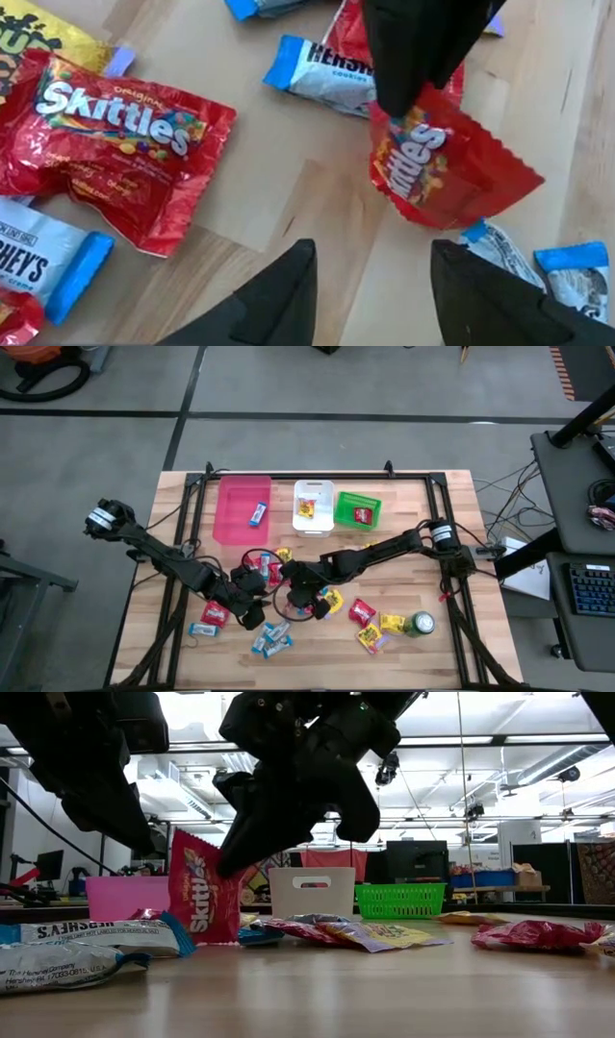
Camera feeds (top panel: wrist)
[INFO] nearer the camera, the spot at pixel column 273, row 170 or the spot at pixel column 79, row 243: the spot at pixel column 79, row 243
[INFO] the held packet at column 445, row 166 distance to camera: 14.1 cm
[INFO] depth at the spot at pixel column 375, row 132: 16.2 cm
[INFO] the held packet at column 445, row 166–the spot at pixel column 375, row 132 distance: 3.2 cm
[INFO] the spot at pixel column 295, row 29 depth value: 21.7 cm
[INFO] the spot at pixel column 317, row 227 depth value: 18.8 cm
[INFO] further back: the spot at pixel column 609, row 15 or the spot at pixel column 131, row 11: the spot at pixel column 609, row 15
